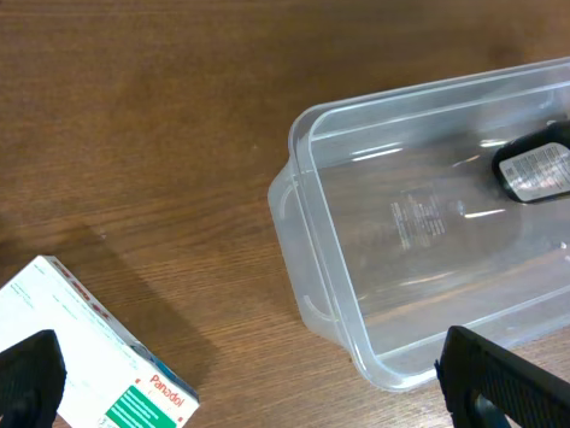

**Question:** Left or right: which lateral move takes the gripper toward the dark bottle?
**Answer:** right

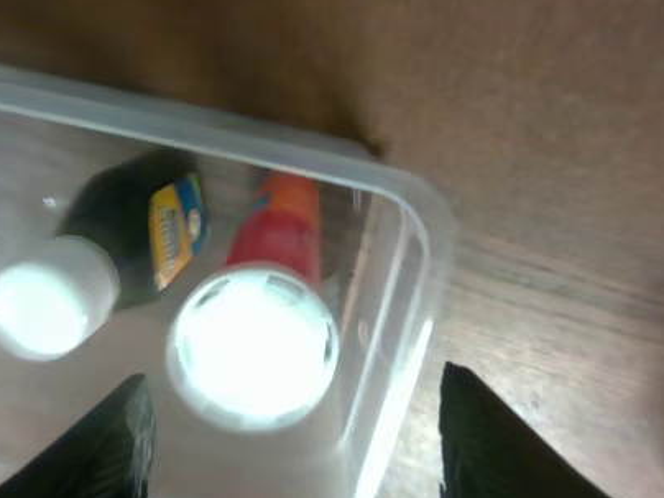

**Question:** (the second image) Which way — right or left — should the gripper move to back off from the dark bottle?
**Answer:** right

